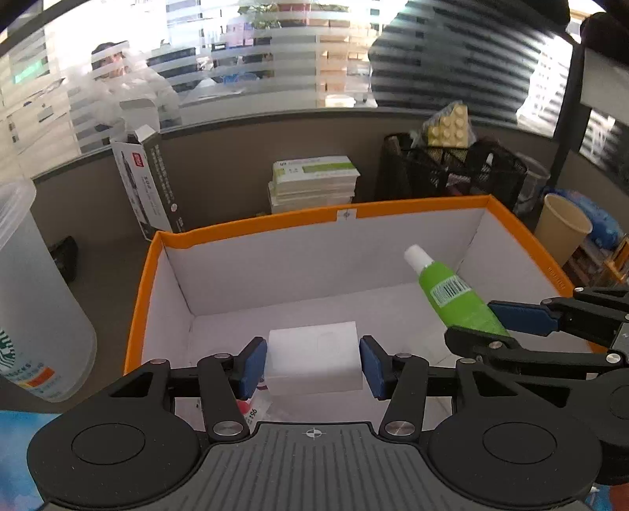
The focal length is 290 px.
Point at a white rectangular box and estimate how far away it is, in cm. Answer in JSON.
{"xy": [315, 362], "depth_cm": 13.3}
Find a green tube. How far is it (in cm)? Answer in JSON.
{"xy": [452, 293], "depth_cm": 18.2}
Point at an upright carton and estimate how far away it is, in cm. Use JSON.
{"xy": [151, 185], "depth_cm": 25.4}
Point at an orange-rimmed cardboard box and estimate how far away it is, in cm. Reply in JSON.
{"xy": [256, 230], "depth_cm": 20.4}
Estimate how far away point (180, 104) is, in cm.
26.9
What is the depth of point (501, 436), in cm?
4.9
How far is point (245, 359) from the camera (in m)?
0.11
